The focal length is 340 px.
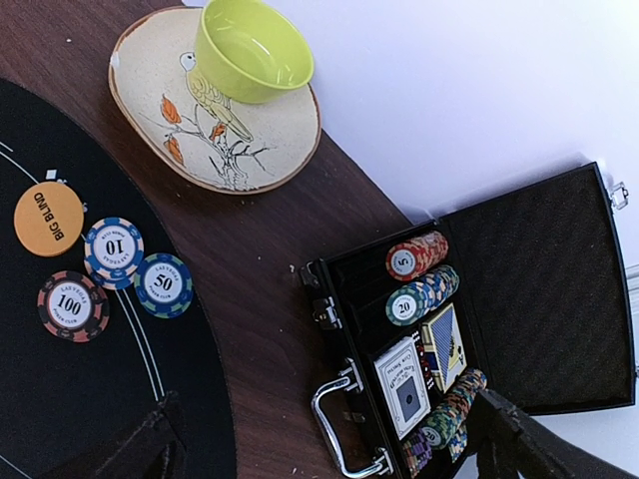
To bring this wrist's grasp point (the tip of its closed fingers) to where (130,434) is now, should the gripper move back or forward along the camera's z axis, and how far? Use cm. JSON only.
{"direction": "back", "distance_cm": 2.8}

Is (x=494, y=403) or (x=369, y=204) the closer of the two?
(x=494, y=403)

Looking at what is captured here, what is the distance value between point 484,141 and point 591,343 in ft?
0.89

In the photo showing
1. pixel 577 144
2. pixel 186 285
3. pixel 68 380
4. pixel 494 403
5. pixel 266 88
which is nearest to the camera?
pixel 494 403

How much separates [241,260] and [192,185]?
70 millimetres

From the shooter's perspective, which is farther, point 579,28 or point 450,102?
point 450,102

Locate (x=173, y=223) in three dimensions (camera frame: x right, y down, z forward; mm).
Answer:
(-109, -10, 227)

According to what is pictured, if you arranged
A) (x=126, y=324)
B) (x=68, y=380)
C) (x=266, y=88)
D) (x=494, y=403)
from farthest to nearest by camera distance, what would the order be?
(x=266, y=88), (x=126, y=324), (x=68, y=380), (x=494, y=403)

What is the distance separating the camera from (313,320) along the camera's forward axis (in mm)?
285

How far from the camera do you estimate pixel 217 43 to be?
0.26 meters

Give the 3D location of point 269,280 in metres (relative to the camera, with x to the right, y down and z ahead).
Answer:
(-0.044, 0.036, 0.268)

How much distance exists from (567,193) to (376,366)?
0.27m

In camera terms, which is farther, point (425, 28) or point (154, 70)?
point (425, 28)

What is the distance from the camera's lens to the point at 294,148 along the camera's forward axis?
0.30 m

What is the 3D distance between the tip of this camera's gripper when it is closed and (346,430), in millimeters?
220

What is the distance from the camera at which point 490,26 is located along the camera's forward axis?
0.23 m

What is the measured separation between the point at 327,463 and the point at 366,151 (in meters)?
0.33

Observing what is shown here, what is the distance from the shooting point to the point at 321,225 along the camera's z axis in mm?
324

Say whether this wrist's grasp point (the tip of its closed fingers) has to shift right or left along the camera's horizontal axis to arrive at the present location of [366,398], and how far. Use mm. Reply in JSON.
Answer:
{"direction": "right", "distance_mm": 34}

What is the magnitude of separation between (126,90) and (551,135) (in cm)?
38.2

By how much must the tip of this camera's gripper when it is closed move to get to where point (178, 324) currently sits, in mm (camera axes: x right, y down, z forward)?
(-100, 5, 116)

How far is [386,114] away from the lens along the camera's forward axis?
1.101 feet

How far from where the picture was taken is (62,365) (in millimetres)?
150

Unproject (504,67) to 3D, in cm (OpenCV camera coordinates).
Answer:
(16.3, -15.3, 25.0)

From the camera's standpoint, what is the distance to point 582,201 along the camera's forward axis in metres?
0.29

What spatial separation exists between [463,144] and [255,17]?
0.809 feet

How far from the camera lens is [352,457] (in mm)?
268
